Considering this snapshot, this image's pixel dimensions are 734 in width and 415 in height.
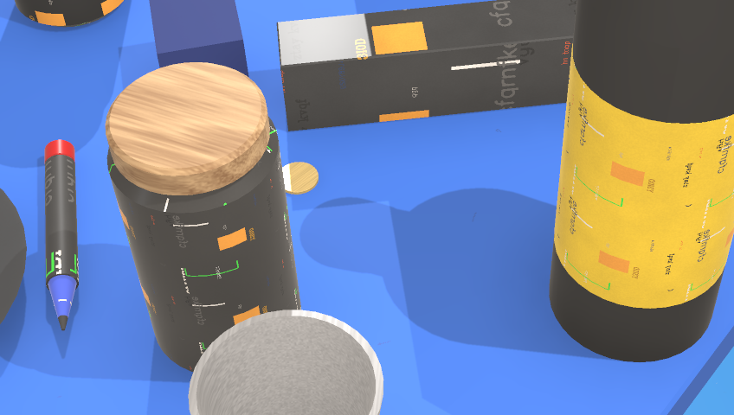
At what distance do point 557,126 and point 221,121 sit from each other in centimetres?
24.0

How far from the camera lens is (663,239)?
516mm

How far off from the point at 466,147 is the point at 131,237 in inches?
8.38

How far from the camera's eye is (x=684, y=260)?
528 millimetres

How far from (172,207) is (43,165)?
0.682 feet

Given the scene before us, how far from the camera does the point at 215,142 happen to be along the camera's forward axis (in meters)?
0.492

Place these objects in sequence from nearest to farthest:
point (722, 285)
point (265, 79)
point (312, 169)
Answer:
point (722, 285) → point (312, 169) → point (265, 79)

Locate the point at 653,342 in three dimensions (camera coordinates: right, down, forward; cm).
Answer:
(12.6, 6.0, 56.9)

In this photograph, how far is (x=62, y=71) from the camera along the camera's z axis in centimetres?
72.9

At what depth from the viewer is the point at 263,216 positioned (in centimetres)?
51.8

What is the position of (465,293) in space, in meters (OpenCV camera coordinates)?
(0.046, 0.041, 0.610)

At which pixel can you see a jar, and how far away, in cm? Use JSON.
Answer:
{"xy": [202, 202], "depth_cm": 49.6}

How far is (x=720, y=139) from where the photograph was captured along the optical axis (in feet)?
1.566

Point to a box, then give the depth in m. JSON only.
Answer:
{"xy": [425, 61], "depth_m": 0.660}

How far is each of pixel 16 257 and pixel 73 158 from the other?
7.1cm

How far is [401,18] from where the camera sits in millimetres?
673

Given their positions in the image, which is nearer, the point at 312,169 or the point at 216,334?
the point at 216,334

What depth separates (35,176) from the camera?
2.212 ft
